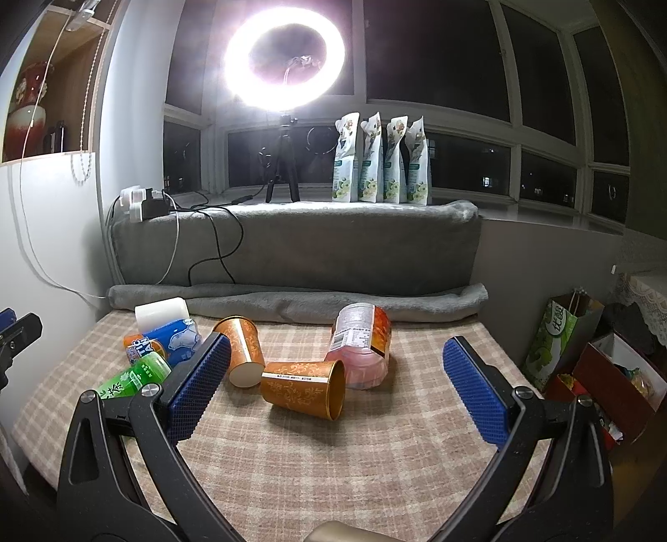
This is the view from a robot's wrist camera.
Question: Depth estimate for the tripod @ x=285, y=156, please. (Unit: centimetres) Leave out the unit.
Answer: 50.1

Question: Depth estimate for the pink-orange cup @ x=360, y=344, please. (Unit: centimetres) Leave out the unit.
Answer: 27.7

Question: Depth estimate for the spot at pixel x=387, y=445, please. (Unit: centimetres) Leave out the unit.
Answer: 21.7

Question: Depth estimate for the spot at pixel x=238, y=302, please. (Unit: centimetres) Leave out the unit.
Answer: 44.5

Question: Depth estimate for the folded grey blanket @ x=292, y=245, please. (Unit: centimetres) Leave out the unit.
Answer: 46.3

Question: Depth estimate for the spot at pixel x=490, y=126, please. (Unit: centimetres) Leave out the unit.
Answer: 102.9

